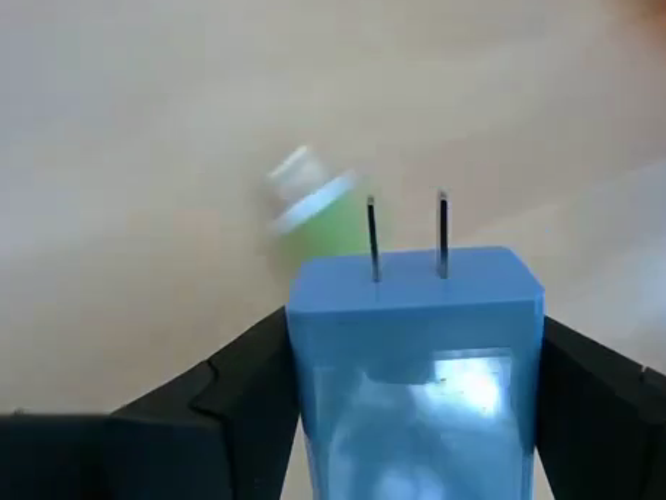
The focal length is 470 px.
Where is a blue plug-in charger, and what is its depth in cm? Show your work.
Location: (415, 327)
Edges: (294, 349), (540, 349)
Size in pixels = 540 - 294 = 246 px
Actual size: about 4.2 cm
Distance = focal length * actual size / size in pixels = 470 * 4.2 / 246 = 8.0 cm
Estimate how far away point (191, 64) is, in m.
0.19
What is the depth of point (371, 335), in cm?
7.9
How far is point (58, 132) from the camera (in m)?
0.17
